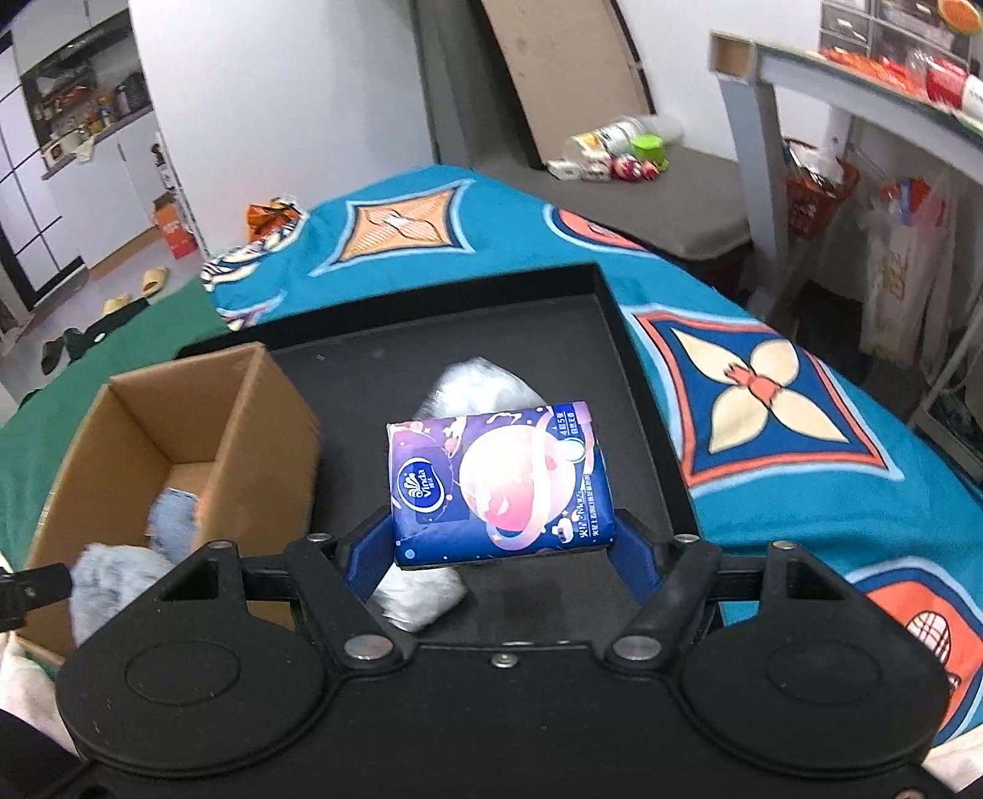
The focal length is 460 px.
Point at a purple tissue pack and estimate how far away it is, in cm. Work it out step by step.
Pixel: (486, 487)
Endpoints: (390, 497), (604, 472)
Apparent span = √((604 − 390)² + (497 − 472)²) = 215 px
True span ≈ 6.2 cm
Distance from the camera = focal length × true span / apparent span = 460 × 6.2 / 215 = 13.3 cm
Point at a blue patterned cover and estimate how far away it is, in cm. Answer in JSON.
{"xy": [783, 450], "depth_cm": 26.5}
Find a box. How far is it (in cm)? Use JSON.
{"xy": [223, 447], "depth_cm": 19.1}
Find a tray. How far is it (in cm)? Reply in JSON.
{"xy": [367, 362], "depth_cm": 35.9}
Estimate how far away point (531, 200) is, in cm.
51.3
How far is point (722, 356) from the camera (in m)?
0.319
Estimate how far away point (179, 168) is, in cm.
104.0
